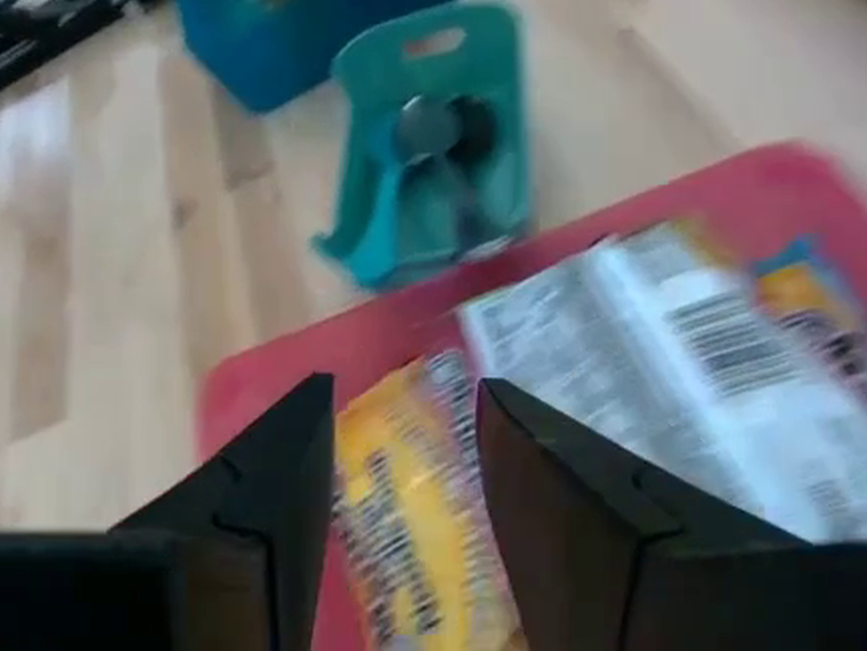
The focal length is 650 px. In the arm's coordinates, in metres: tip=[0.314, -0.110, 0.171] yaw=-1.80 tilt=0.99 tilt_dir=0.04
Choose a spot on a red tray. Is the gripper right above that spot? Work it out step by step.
Red tray: at (773, 195)
Where the gripper would land: (554, 582)
Offset right in the picture ≈ 0.103 m
Offset up in the picture ≈ 0.111 m
Picture right, in the arm's axes = (cos(yaw), sin(yaw)) = (cos(-1.80), sin(-1.80)) = (-0.227, -0.974)
Picture up, in the arm's axes = (-sin(yaw), cos(yaw)) = (0.974, -0.227)
Move = offset right · picture right + offset up · picture up = 0.103 · (-0.227, -0.974) + 0.111 · (0.974, -0.227) = (0.085, -0.126) m
Goal = tip + move = (0.314, -0.110) + (0.085, -0.126) = (0.399, -0.236) m
Length of the move = √(0.085² + (-0.126)²) = 0.152 m
Lined up (within 0.02 m)? 0.152 ≥ 0.02, so no
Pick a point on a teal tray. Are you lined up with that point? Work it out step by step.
Teal tray: at (442, 55)
Where the gripper would land: (554, 582)
Offset right in the picture ≈ -0.010 m
Offset up in the picture ≈ 0.269 m
Picture right, in the arm's axes = (cos(yaw), sin(yaw)) = (cos(-1.80), sin(-1.80)) = (-0.227, -0.974)
Picture up, in the arm's axes = (-sin(yaw), cos(yaw)) = (0.974, -0.227)
Move = offset right · picture right + offset up · picture up = -0.010 · (-0.227, -0.974) + 0.269 · (0.974, -0.227) = (0.264, -0.051) m
Goal = tip + move = (0.314, -0.110) + (0.264, -0.051) = (0.578, -0.161) m
Length of the move = √(0.264² + (-0.051)²) = 0.269 m
Lined up (within 0.02 m)? 0.269 ≥ 0.02, so no
